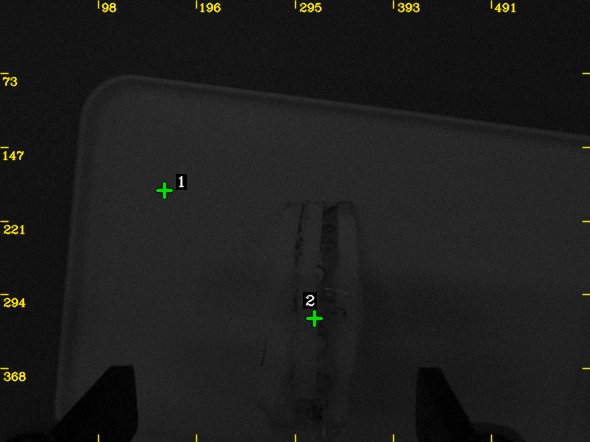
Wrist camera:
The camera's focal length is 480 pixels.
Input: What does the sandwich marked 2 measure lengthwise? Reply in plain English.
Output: 124 mm end to end.
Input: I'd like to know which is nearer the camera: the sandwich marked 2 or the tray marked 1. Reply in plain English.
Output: The sandwich is nearer.
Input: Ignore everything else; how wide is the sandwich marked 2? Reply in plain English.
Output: 52 mm wide.
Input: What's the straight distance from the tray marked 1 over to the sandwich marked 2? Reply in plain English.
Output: Around 147 mm.
